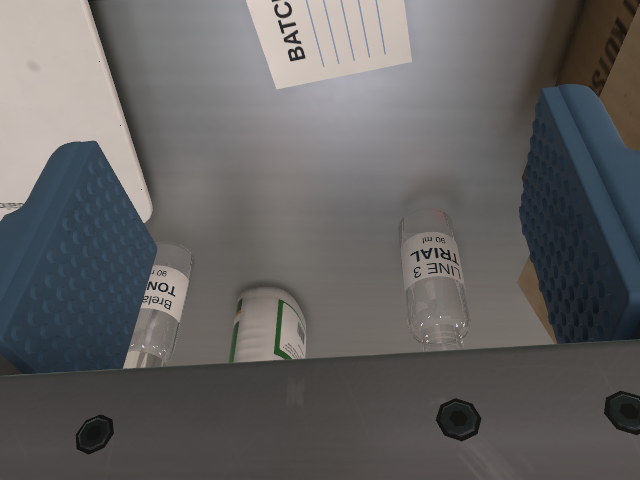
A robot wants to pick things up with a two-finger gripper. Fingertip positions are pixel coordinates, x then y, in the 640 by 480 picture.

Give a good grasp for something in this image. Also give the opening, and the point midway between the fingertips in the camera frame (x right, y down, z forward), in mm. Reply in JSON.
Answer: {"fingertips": [[386, 253], [475, 248]], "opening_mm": 56, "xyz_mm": [71, 7, 355]}

